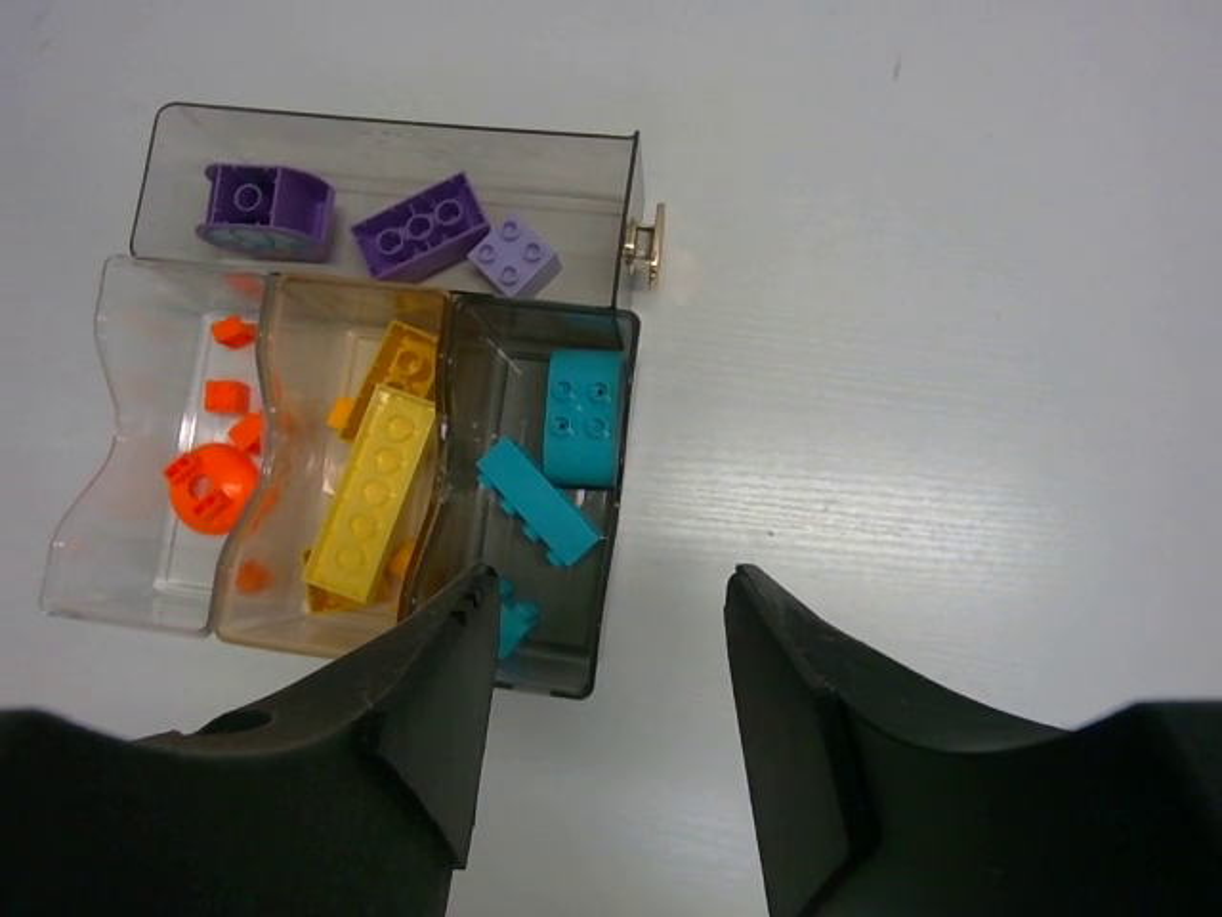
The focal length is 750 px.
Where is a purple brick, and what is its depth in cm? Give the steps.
Location: (426, 234)
Edge pixels: (367, 263), (479, 206)
Span in pixels = sqrt((479 - 367)^2 + (263 - 206)^2) = 126 px
Actual span: about 6.2 cm
Depth = focal length * actual span / span in pixels = 750 * 6.2 / 126 = 36.9 cm
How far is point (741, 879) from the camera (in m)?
0.345
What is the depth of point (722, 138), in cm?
38.3
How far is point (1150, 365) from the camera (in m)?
0.357
